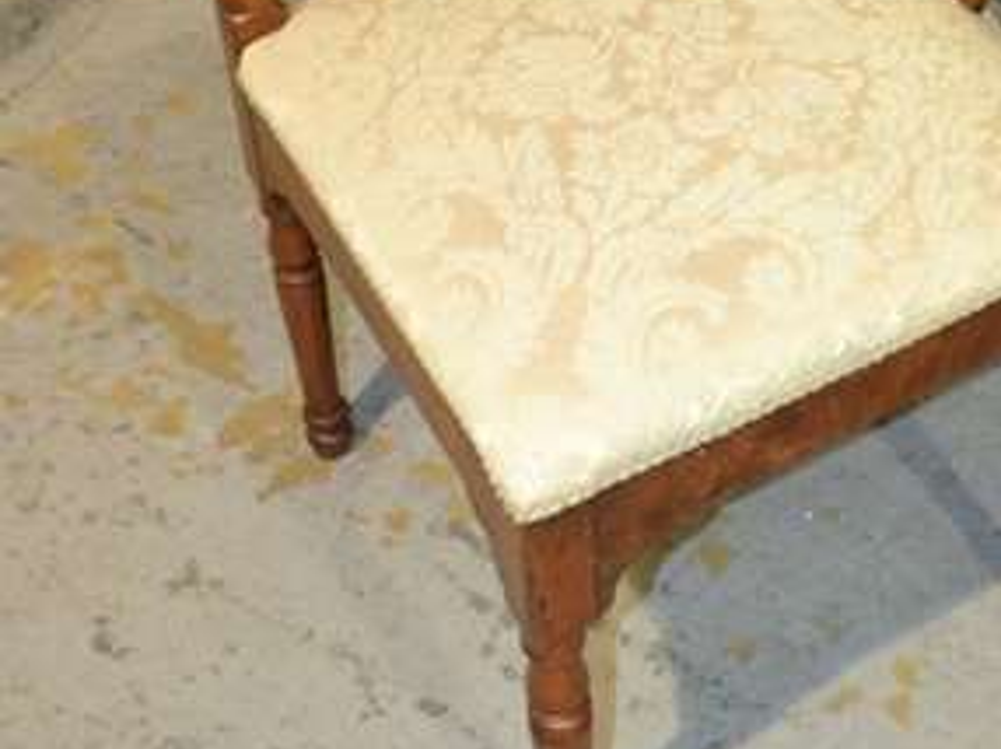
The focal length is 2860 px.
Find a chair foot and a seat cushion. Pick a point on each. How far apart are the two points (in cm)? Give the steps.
Chair foot: pixel (309, 330), depth ≈ 207.8 cm
Seat cushion: pixel (673, 166), depth ≈ 175.2 cm
Difference in the image plane ≈ 30.1 cm
Depth difference = 207.8 − 175.2 = 32.6 cm
Straight-line distance = √(difference in the image plane² + depth difference²) = √(30.1² + 32.6²) = 44.4 cm
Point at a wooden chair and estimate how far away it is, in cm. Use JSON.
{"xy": [722, 22], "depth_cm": 184.7}
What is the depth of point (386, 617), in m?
2.093
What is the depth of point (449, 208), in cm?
173.7
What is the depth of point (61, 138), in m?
2.490
